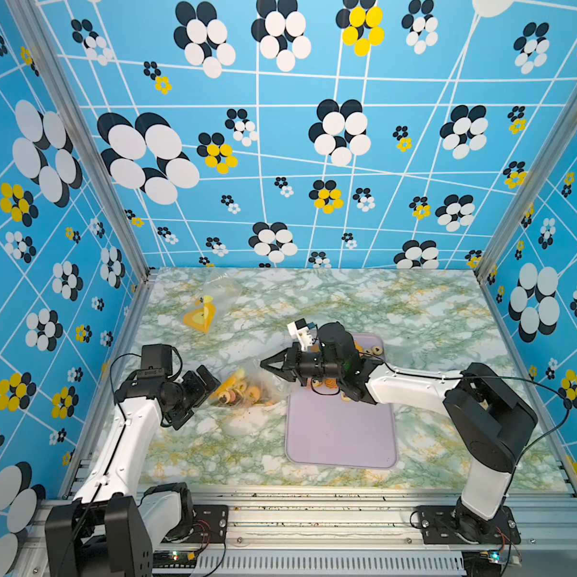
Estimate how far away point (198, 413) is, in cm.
91.2
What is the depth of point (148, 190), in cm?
103.4
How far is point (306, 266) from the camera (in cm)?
125.9
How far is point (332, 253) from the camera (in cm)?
122.1
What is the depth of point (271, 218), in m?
1.118
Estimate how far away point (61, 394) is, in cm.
84.6
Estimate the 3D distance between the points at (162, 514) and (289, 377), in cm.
33.7
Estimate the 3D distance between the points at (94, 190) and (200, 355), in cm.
54.1
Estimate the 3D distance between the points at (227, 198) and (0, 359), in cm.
67.5
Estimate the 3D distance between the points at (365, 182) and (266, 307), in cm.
47.9
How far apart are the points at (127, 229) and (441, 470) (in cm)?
110.0
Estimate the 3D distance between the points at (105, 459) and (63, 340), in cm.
50.8
